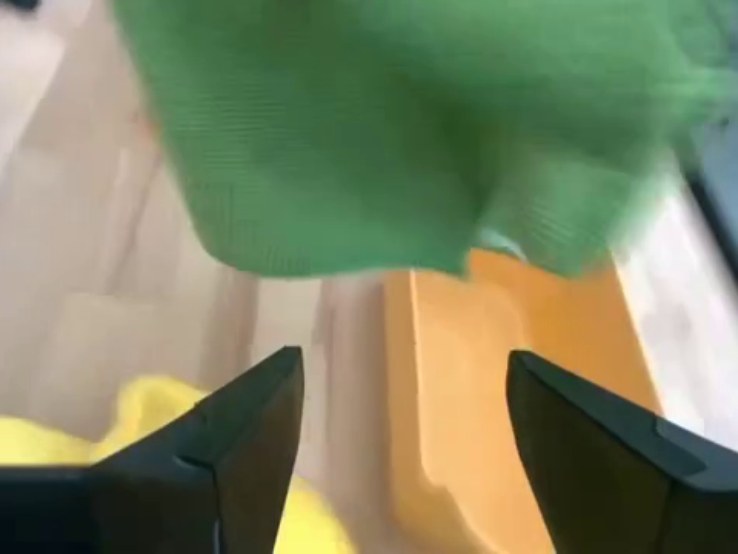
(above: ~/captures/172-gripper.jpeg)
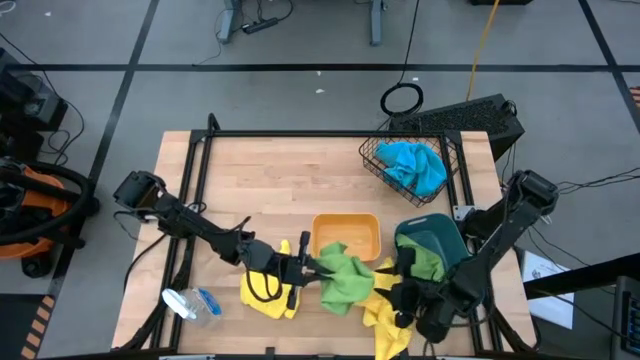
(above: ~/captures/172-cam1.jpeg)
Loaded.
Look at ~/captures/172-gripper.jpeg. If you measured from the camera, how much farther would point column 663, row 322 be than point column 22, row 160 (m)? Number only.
0.197

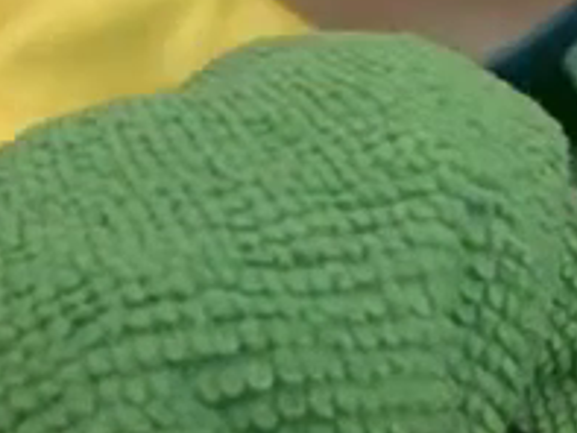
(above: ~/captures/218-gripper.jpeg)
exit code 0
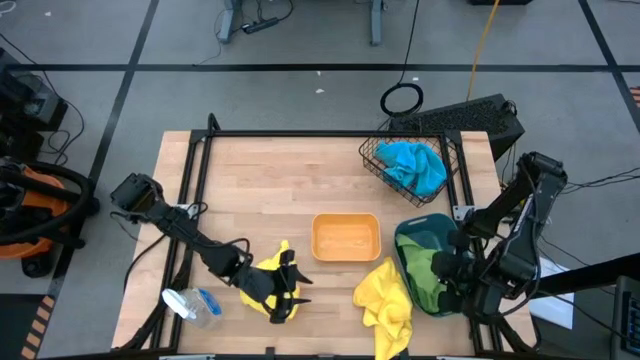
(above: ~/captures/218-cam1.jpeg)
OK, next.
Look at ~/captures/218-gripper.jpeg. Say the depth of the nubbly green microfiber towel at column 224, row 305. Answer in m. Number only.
0.069

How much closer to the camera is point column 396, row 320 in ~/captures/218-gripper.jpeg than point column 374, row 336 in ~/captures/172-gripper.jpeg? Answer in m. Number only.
0.217

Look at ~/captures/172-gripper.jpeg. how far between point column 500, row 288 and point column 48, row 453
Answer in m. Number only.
0.288

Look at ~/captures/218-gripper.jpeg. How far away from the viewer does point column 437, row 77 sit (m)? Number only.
0.091

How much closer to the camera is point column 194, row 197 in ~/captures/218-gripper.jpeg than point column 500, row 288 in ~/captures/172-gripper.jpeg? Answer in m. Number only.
0.285

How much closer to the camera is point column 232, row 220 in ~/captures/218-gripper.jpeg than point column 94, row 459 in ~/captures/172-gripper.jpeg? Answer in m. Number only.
0.091

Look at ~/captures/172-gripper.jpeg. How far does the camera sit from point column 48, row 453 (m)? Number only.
0.165

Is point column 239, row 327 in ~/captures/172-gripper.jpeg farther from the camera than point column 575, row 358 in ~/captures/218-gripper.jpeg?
Yes

